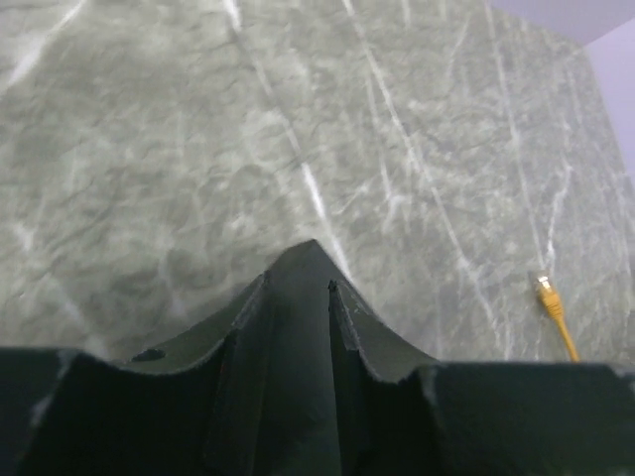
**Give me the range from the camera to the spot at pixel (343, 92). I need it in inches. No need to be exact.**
roughly 10 in

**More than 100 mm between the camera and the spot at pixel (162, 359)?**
no

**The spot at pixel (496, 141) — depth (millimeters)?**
roughly 358 mm

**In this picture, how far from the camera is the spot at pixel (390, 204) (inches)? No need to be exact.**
roughly 10 in

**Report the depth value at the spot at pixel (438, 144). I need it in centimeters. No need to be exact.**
roughly 30 cm

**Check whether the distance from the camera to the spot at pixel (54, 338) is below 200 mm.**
yes

